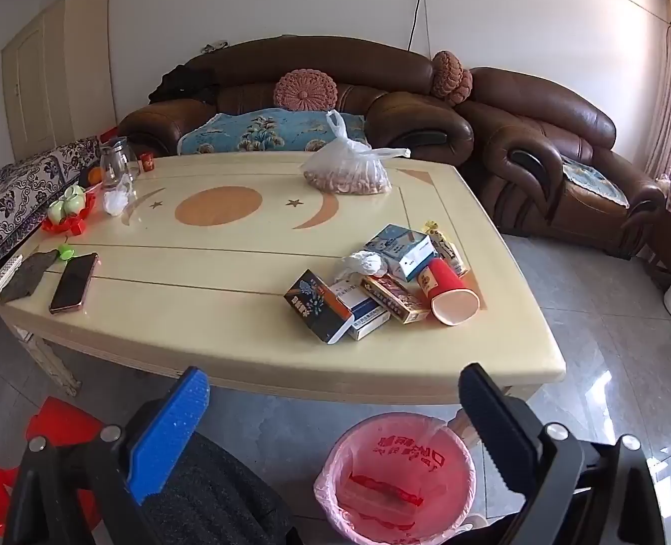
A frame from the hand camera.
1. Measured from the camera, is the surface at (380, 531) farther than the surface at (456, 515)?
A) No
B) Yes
B
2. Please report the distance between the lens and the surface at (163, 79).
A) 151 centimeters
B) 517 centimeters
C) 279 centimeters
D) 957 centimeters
A
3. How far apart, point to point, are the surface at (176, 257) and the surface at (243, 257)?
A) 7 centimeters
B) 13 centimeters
B
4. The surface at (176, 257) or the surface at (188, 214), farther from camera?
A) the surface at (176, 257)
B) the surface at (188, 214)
B
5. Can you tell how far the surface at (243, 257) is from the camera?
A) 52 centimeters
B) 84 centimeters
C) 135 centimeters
A
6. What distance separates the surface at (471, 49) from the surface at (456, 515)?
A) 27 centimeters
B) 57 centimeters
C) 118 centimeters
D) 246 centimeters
D
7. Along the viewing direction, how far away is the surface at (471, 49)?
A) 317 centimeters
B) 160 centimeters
B
